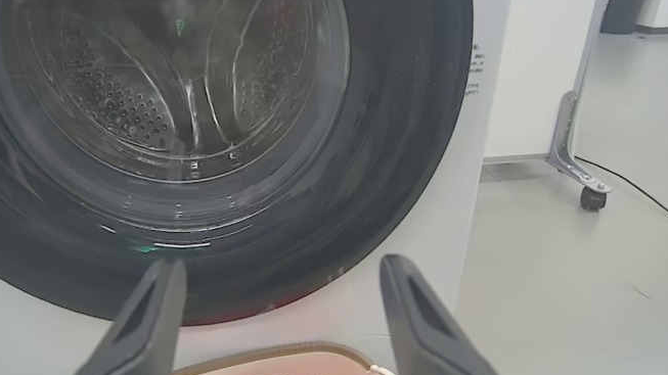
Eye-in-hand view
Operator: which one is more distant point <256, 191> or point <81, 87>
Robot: point <256, 191>
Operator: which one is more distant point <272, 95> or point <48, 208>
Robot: point <272, 95>
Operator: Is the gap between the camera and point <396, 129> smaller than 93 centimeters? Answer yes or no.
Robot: yes
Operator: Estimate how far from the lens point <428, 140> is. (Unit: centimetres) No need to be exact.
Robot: 38 centimeters
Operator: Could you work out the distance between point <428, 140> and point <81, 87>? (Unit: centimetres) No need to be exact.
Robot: 26 centimeters
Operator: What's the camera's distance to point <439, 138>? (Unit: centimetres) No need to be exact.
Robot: 37 centimeters
